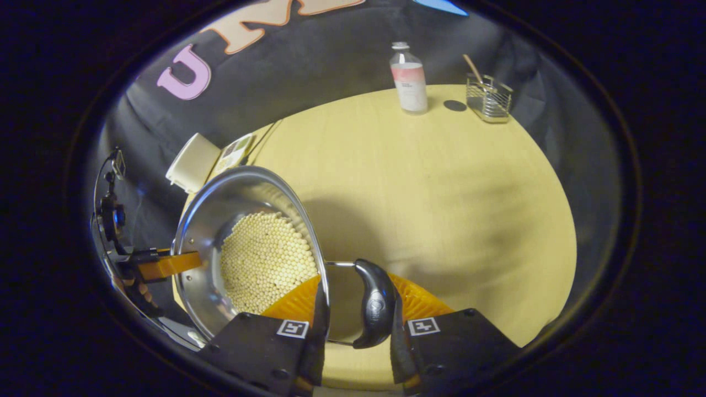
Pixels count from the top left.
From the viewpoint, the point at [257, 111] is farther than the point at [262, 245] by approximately 23.7 cm.
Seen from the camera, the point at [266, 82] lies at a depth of 34.3 cm.
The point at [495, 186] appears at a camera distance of 20.5 cm.
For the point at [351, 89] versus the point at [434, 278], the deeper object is the point at [351, 89].
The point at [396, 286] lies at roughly 11.1 cm from the camera.
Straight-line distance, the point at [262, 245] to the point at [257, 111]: 50.7 cm.
